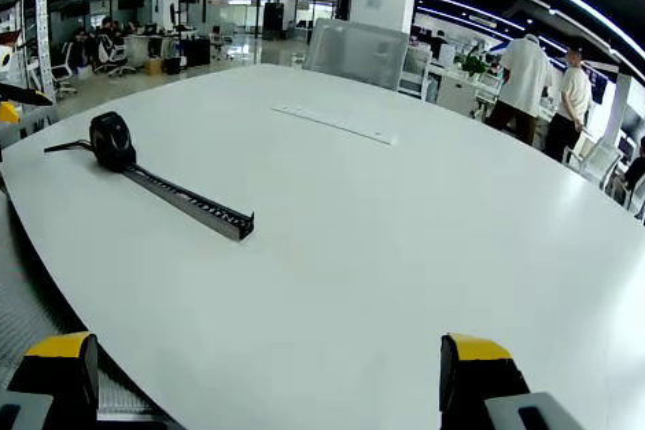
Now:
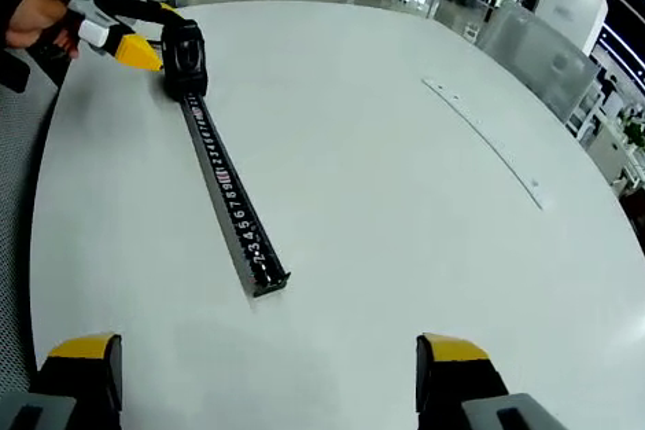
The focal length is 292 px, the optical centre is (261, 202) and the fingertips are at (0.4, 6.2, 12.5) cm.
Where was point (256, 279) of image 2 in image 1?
[238, 227]
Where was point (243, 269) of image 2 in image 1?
[224, 233]
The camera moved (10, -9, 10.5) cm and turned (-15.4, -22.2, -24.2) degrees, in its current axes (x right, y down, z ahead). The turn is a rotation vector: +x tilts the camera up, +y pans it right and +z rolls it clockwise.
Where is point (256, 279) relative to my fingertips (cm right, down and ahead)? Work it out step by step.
In image 1: (238, 227)
Lens distortion: small
With the camera's turn undone = (238, 227) rotated by (15.4, 22.2, 24.2) degrees = (360, 161)
Parallax in y = 161 - 279 = -118 px
Pixels from centre = 161 - 202 = -41 px
Depth = (focal length × move down - pixels from centre × move ahead) / parallax = (292 × (-9) - (-41) × 10.5) / (-118) = (-2628 - (-430.5)) / (-118) = -2197.5 / (-118) = 18.6 cm
Right of the camera = (x - centre x) × depth / focal length = (256 - 261) × 18.6 / 292 = -0.3 cm
Down from the camera = (y - centre y) × depth / focal length = (279 - 202) × 18.6 / 292 = 4.9 cm
Offset = (right, down, depth) - fingertips = (-0.3, 4.9, 18.6) - (0.4, 6.2, 12.5) = (-0.7, -1.3, 6.1) cm
Between the fingers? no
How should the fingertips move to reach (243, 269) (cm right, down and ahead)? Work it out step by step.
In image 1: (224, 233)
Lens distortion: small
With the camera's turn undone = (224, 233) rotated by (15.4, 22.2, 24.2) degrees = (344, 161)
Parallax in y = 161 - 269 = -108 px
Pixels from centre = 161 - 202 = -41 px
Depth = (focal length × move down - pixels from centre × move ahead) / parallax = (292 × (-9) - (-41) × 10.5) / (-108) = (-2628 - (-430.5)) / (-108) = -2197.5 / (-108) = 20.3 cm
Right of the camera = (x - centre x) × depth / focal length = (243 - 261) × 20.3 / 292 = -1.3 cm
Down from the camera = (y - centre y) × depth / focal length = (269 - 202) × 20.3 / 292 = 4.7 cm
Offset = (right, down, depth) - fingertips = (-1.3, 4.7, 20.3) - (0.4, 6.2, 12.5) = (-1.7, -1.5, 7.8) cm
Between the fingers? no
